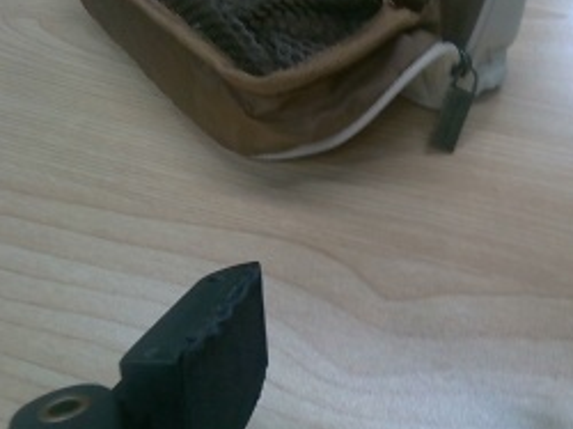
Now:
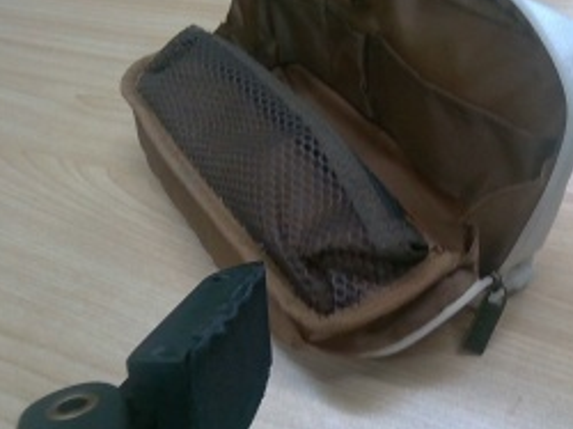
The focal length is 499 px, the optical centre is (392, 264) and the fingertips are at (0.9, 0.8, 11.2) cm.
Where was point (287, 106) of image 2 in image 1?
out of view
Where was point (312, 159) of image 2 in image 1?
out of view
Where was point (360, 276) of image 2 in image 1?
[308, 39]
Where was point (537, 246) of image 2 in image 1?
[509, 38]
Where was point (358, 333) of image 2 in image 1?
[308, 105]
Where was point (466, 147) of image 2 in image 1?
out of view
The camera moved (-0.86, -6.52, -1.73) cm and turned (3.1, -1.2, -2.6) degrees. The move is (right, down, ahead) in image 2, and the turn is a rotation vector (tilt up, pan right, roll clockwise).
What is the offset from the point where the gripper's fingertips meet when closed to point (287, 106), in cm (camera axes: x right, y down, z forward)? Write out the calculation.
In image 1: out of view, so can't triangulate
Depth by eye ≈ 20.0 cm
Right of the camera = (x - centre x) × depth / focal length = (287 - 392) × 20.0 / 499 = -4.2 cm
Down from the camera = (y - centre y) × depth / focal length = (106 - 264) × 20.0 / 499 = -6.3 cm
From the fingertips = (right, down, depth) - fingertips = (-4.2, -6.3, 20.0) - (0.9, 0.8, 11.2) = (-5.1, -7.1, 8.8) cm
If I closed now, would that point be between the fingertips? no
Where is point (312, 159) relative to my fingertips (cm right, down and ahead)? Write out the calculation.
In image 1: out of view, so can't triangulate
Depth by eye ≈ 18.4 cm
Right of the camera = (x - centre x) × depth / focal length = (312 - 392) × 18.4 / 499 = -2.9 cm
Down from the camera = (y - centre y) × depth / focal length = (159 - 264) × 18.4 / 499 = -3.9 cm
From the fingertips = (right, down, depth) - fingertips = (-2.9, -3.9, 18.4) - (0.9, 0.8, 11.2) = (-3.8, -4.7, 7.2) cm
If I closed now, would that point be between the fingertips? no
